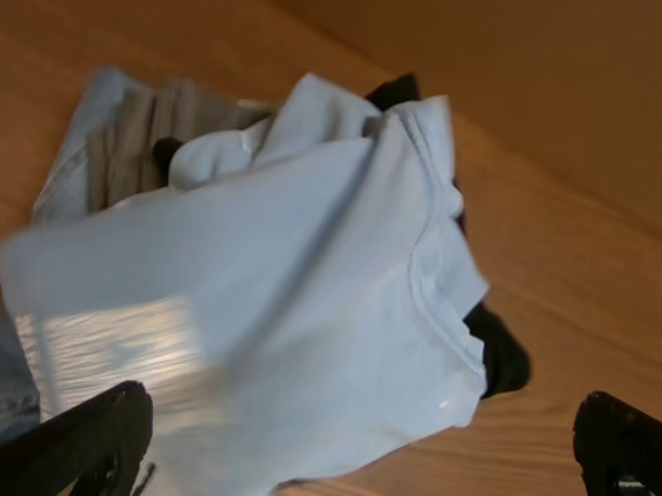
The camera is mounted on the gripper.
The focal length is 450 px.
[request] L/R offset to the cloth seen at <277, 312> from the tips?
[reply] Left: 4.6 cm.
[request] what's the forward distance to the cloth seen at <277, 312> from the fingertips along the gripper's pointing direction
[reply] 12.3 cm.
